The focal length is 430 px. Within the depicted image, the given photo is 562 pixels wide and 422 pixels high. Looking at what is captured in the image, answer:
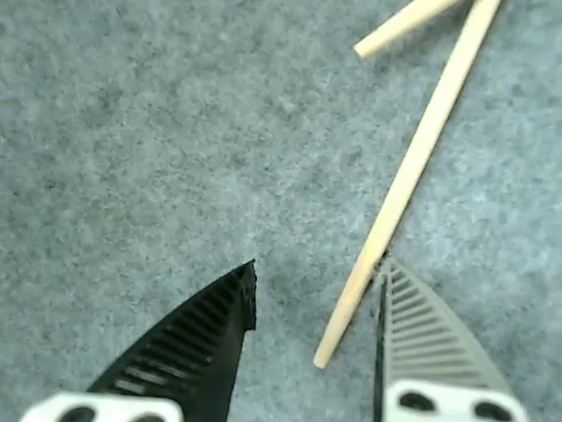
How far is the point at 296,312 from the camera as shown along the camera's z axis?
0.418 feet

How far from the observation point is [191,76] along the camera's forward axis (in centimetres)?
11.9

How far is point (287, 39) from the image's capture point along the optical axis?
0.11 m

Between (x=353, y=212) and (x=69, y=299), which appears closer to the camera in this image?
(x=353, y=212)

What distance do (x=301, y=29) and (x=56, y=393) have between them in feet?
0.47

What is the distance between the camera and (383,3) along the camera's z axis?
0.350ft

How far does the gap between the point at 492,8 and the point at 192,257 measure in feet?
0.34

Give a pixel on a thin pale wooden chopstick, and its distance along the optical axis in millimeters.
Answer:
[412, 164], 111 millimeters

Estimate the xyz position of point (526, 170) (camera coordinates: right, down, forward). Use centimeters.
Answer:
(6.2, -1.0, 10.8)

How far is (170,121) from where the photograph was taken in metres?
0.12

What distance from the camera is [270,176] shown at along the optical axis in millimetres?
121

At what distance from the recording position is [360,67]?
0.11 metres

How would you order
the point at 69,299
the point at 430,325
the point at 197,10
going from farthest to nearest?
1. the point at 69,299
2. the point at 197,10
3. the point at 430,325

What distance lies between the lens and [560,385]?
0.382 feet

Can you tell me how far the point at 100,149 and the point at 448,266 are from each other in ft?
0.35

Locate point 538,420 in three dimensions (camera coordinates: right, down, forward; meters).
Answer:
(0.072, 0.059, 0.119)

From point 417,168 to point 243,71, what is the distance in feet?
0.17

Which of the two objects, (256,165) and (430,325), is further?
(256,165)
